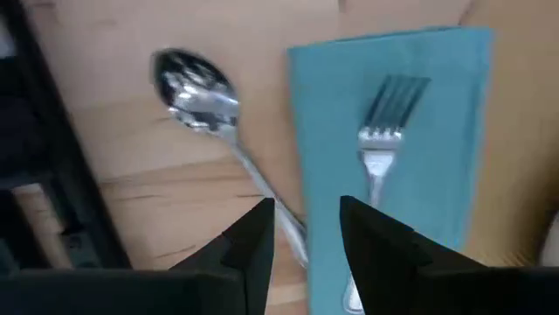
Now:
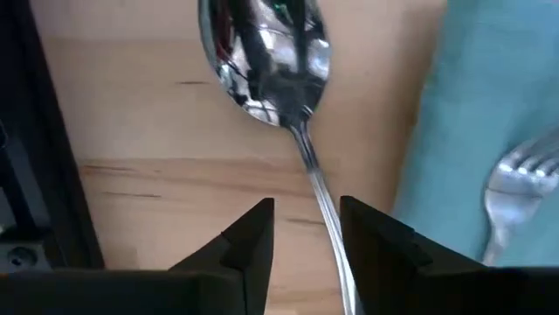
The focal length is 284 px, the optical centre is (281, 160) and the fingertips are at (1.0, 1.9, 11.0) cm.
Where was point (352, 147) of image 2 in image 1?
[266, 141]
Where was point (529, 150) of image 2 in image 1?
[377, 120]
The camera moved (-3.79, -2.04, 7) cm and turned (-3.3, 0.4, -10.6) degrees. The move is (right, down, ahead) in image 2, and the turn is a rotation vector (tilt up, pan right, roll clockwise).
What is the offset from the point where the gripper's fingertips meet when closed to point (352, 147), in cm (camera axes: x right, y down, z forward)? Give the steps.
Same point in image 1: (266, 141)
Lens distortion: small
Corrected for the turn = (266, 141) rotated by (3.3, -0.4, 10.6) degrees = (269, 122)
Disparity in x = 269 - 352 = -83 px
Pixels from centre = 269 - 281 = -12 px
Depth = (focal length * move right - pixels from centre * move ahead) / disparity = (284 * (-3.79) - (-12) * 7) / (-83) = (-1076.36 - (-84)) / (-83) = -992.36 / (-83) = 12.0 cm
Right of the camera = (x - centre x) * depth / focal length = (352 - 281) * 12.0 / 284 = 3.0 cm
Down from the camera = (y - centre y) * depth / focal length = (147 - 160) * 12.0 / 284 = -0.5 cm
Offset = (right, down, depth) - fingertips = (3.0, -0.5, 12.0) - (1.0, 1.9, 11.0) = (2.0, -2.4, 1.0) cm
Would closing now pinch that exact spot? no
